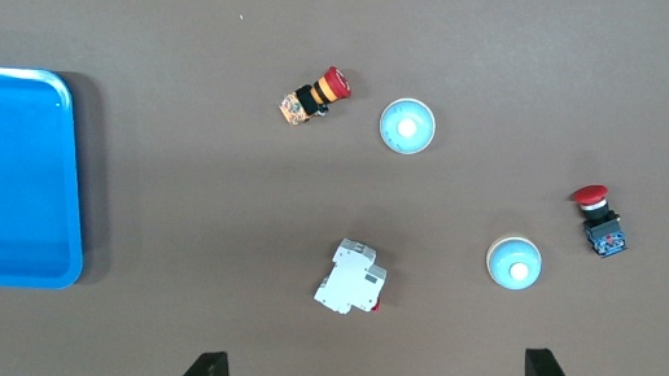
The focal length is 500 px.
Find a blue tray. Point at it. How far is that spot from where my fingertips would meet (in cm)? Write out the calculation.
Where the fingertips would meet: at (377, 359), depth ~ 16.4 cm
Blue tray: at (36, 226), depth ~ 62.4 cm
Forward = object depth - fingertip depth = 62.4 - 16.4 = 46.0 cm
Right of the fingertips ~ -45.8 cm
Down from the fingertips ~ 0.2 cm
Total distance = sqrt(forward**2 + right**2 + down**2) = sqrt(46.0**2 + (-45.8)**2 + 0.2**2) = 64.9 cm
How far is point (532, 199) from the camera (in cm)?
59.4
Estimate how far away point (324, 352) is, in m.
0.64
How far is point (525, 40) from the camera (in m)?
0.56
